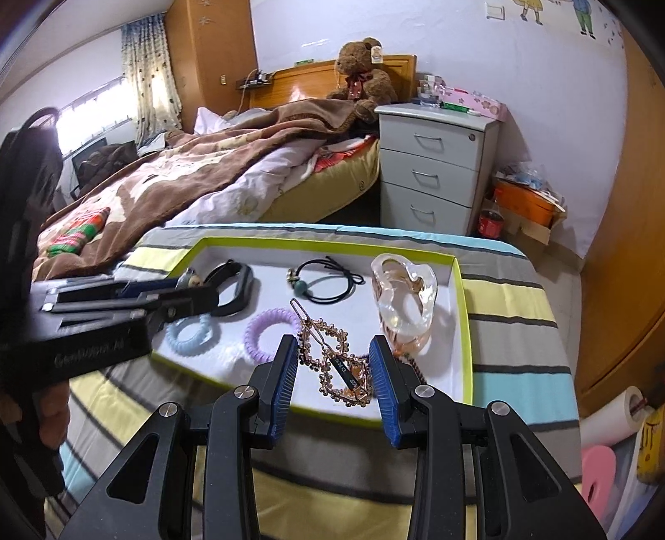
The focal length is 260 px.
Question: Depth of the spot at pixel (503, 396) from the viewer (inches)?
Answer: 5.7in

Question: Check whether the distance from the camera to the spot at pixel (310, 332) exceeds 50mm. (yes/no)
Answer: Yes

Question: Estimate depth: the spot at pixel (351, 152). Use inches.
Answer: 35.1in

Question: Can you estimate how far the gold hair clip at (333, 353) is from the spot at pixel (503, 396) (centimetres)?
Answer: 14.0cm

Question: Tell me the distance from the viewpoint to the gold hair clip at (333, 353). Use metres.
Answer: 0.120m

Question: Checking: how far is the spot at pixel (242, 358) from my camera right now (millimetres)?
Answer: 191mm

